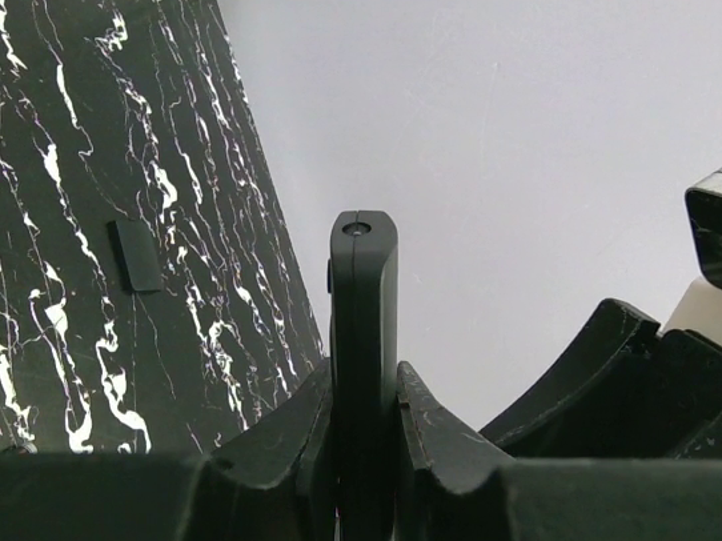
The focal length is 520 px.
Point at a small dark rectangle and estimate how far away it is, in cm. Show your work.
Location: (132, 236)
Edge pixels: (127, 220), (148, 292)
Apparent size = √((148 - 127)² + (292 - 220)²) = 75 px
True size ≈ 5.8 cm
Depth = focal length · true size / apparent size = 520 · 5.8 / 75 = 40.2 cm
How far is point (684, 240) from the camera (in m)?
0.684
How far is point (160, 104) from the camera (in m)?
0.496
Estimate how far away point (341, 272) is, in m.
0.092
